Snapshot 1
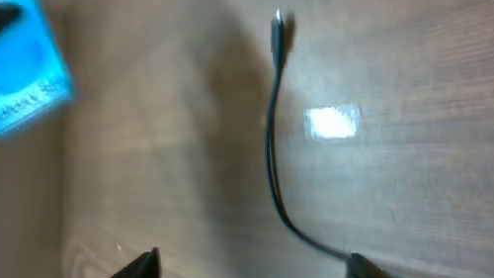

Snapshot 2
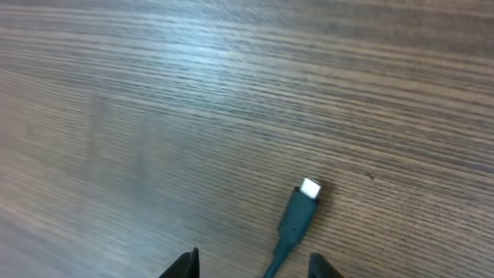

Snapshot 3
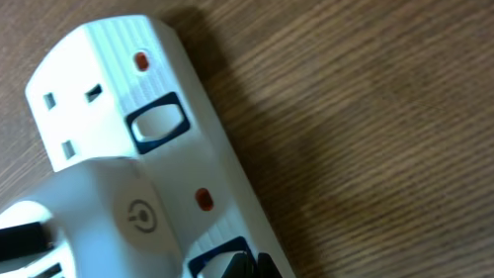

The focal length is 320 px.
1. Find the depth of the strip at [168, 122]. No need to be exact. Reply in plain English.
112 mm or so.
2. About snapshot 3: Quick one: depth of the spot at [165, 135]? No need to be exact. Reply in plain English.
The camera is 111 mm from the spot at [165, 135].
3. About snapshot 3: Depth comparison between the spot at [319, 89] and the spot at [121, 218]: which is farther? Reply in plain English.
The spot at [319, 89] is farther.
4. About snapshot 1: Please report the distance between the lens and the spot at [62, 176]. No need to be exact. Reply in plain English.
Estimated at 795 mm.
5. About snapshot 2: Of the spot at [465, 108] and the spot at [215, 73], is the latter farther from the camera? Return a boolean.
True
